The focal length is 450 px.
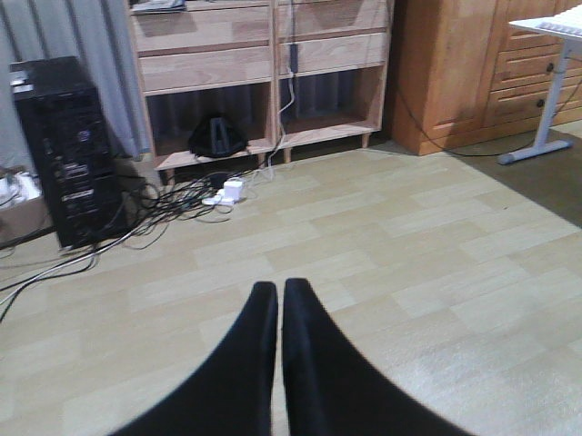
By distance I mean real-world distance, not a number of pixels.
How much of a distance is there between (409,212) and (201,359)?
104.1cm

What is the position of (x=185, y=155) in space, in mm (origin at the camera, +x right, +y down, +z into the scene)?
(-447, -207, 2099)

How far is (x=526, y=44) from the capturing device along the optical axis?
2237 mm

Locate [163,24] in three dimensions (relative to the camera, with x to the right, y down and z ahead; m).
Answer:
(-0.453, -0.677, 1.742)

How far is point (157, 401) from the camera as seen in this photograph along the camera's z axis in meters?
1.121

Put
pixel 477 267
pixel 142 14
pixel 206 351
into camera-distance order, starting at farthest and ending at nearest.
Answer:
pixel 142 14 → pixel 477 267 → pixel 206 351

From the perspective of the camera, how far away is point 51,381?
1.180 metres

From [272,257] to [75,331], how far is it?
2.177 feet

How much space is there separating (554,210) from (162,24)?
5.627 feet

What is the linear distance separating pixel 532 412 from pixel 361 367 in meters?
1.236

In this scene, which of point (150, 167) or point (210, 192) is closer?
point (210, 192)

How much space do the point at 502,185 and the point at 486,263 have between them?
0.618m

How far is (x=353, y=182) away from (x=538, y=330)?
0.999m

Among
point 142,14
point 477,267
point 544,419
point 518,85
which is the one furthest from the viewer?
point 518,85

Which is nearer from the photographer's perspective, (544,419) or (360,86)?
(544,419)

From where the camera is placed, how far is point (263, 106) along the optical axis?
2188 millimetres

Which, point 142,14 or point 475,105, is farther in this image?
point 475,105

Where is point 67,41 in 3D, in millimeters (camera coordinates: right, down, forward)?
(-945, -706, 2007)

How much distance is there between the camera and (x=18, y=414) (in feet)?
3.609

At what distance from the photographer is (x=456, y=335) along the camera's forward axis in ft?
4.192

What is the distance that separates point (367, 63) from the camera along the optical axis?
7.014 ft

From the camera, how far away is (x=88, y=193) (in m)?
1.615

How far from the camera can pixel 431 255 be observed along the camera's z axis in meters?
1.597
